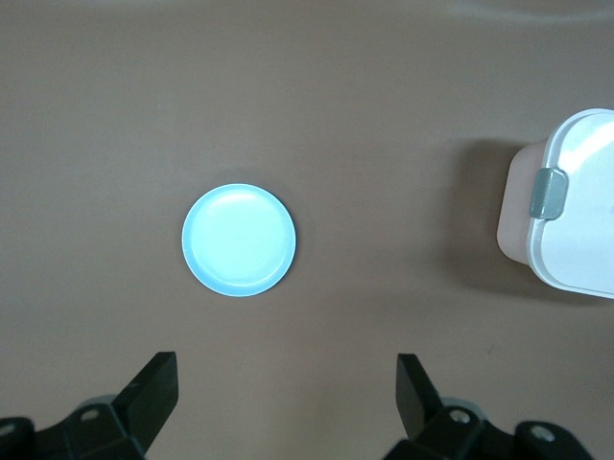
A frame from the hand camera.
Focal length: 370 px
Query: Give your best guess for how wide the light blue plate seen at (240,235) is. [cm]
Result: roughly 18 cm
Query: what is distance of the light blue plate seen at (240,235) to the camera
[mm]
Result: roughly 622 mm
